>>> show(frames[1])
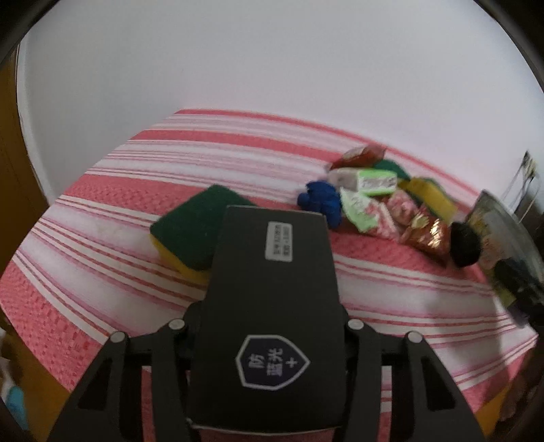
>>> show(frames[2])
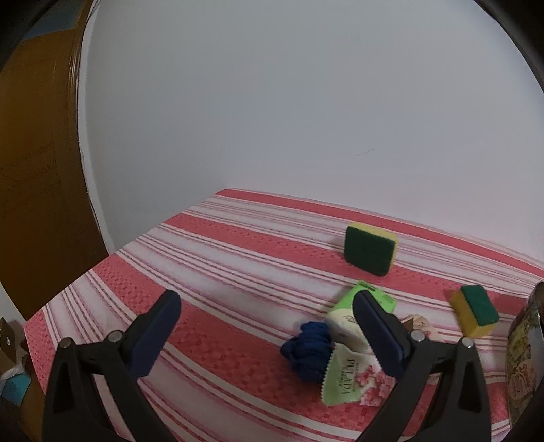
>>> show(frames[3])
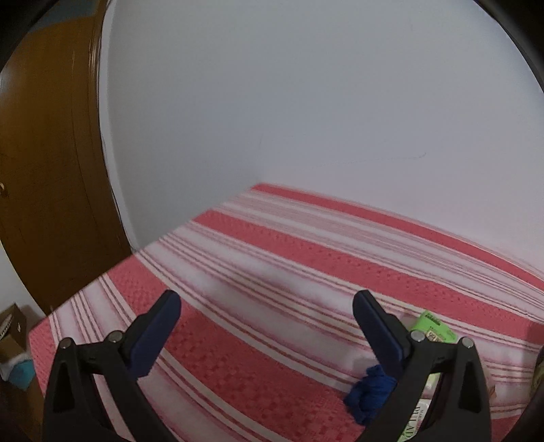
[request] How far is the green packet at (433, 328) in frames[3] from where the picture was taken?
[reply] Approximately 14.3 centimetres.
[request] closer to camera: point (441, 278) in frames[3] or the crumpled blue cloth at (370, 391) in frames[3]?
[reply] The crumpled blue cloth at (370, 391) in frames[3] is closer to the camera.
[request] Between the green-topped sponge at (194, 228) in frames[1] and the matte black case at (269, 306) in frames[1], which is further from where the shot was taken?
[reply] Looks like the green-topped sponge.
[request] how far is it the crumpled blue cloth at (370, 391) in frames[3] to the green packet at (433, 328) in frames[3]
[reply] About 9.6 centimetres, straight-line.
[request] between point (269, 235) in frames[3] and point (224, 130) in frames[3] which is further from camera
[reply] I think point (224, 130) in frames[3].
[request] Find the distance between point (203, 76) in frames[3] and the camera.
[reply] Point (203, 76) in frames[3] sits about 43.2 centimetres away.
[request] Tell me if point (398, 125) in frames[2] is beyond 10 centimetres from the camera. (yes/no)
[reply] Yes.
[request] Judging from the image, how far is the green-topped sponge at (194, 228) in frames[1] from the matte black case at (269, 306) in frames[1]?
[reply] I get 6.8 centimetres.
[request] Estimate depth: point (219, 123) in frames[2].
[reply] Around 46.1 centimetres.
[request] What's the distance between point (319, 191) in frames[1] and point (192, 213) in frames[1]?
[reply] Roughly 10.5 centimetres.
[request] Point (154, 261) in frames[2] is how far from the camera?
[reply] Estimated at 27.1 centimetres.
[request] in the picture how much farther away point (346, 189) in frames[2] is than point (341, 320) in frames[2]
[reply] Approximately 26.3 centimetres.
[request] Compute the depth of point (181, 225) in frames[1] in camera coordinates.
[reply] The depth is 11.9 centimetres.
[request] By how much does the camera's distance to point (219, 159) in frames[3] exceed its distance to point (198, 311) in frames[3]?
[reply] Point (219, 159) in frames[3] is 34.9 centimetres farther back.
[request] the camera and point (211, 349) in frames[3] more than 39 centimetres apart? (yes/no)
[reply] No.
